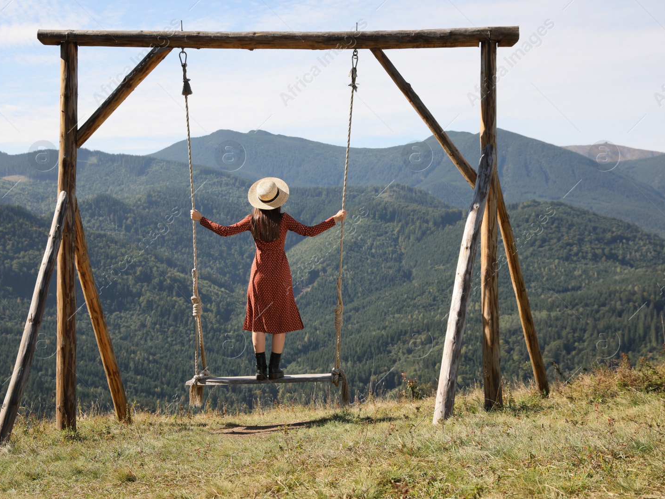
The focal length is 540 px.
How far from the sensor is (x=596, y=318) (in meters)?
66.2

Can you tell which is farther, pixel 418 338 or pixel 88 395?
pixel 418 338

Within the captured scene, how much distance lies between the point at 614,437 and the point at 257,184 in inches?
160

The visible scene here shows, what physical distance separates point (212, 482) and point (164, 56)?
4.32 meters

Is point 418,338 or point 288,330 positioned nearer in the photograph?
point 288,330

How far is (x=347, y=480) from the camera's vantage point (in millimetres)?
3164

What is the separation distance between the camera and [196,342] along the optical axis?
6307 millimetres

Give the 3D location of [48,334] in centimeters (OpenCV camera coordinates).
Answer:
(-3259, 978, 6142)

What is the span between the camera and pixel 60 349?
5.30m

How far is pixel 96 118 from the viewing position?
555 cm

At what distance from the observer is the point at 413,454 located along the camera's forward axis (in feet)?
11.8

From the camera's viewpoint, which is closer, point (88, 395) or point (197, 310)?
point (197, 310)

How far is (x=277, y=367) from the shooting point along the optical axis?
588 centimetres

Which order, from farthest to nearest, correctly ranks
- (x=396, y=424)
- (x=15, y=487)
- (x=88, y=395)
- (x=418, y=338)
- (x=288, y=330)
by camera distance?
(x=418, y=338) > (x=88, y=395) > (x=288, y=330) > (x=396, y=424) > (x=15, y=487)

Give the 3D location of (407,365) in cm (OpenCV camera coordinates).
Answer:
(911, 1410, 6597)

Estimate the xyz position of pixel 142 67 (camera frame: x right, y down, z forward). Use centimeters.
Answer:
(-198, -190, 559)

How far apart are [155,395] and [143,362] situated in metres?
9.26

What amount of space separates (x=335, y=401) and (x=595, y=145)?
17.6m

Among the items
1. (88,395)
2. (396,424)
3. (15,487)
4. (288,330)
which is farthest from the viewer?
(88,395)

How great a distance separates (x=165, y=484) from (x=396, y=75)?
4.35m

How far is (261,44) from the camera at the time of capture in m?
5.59

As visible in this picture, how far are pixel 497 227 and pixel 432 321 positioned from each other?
66.6 metres

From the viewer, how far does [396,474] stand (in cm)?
318
